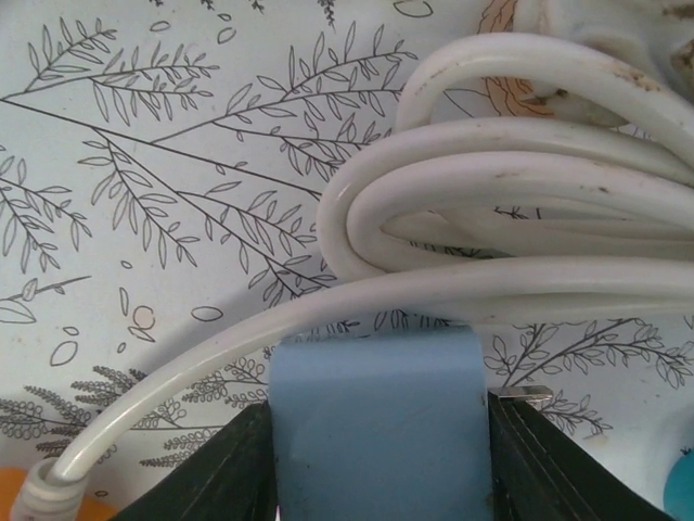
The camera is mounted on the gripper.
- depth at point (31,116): 12 cm
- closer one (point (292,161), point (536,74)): Point (536,74)
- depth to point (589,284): 8 cm
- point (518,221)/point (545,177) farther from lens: Point (518,221)
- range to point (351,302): 10 cm
